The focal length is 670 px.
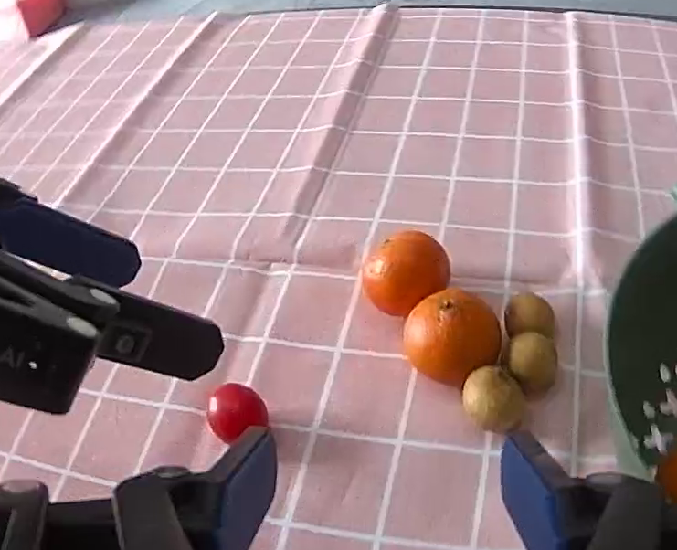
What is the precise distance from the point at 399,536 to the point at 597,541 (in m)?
0.20

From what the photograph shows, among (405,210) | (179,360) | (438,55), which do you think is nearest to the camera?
(179,360)

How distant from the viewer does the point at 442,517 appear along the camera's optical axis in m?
0.27

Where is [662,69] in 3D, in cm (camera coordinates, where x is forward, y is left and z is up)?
(47.9, -25.1, 16.2)

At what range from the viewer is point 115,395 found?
334 mm

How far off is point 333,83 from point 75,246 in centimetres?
34.0

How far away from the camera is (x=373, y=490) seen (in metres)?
0.28

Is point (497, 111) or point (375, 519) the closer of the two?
point (375, 519)

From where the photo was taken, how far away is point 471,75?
502 millimetres

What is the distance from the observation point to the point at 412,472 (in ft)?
0.93

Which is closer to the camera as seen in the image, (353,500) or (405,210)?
(353,500)

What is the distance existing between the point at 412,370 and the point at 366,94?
0.25m

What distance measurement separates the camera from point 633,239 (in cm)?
35.6

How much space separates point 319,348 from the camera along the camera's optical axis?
33.7 centimetres

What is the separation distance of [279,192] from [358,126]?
0.08 meters

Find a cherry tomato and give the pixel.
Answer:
(237, 411)

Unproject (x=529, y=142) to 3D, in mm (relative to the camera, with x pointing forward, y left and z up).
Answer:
(431, -123, 86)

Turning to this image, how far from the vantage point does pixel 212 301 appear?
37.0cm
